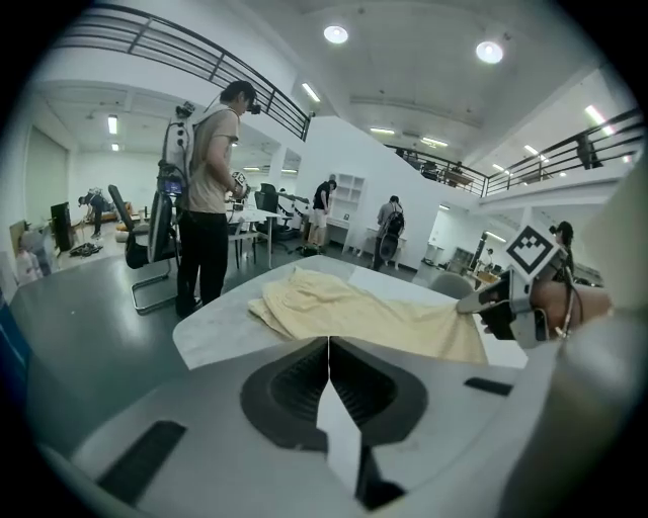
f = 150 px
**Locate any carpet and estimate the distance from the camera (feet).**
can't see any carpet

